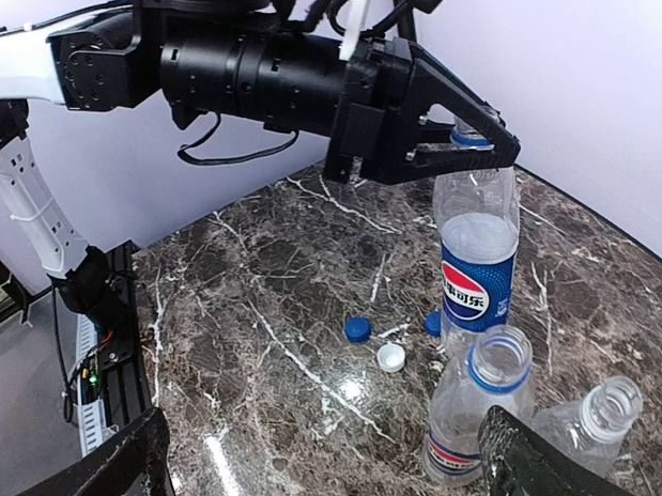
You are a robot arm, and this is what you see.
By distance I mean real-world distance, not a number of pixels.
measured distance the spot at pixel (347, 417) to the spot at pixel (570, 355): 26 cm
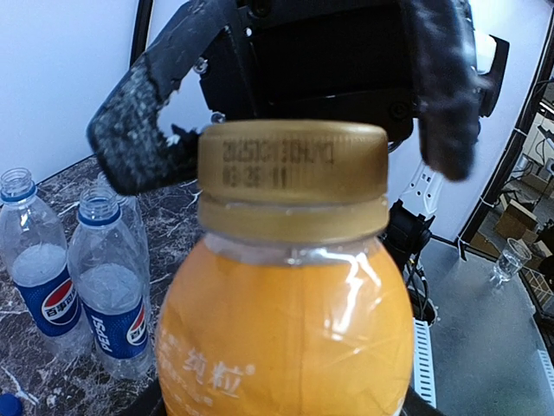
measured distance the spot at pixel (325, 57) to the spot at pixel (415, 336): 47 cm
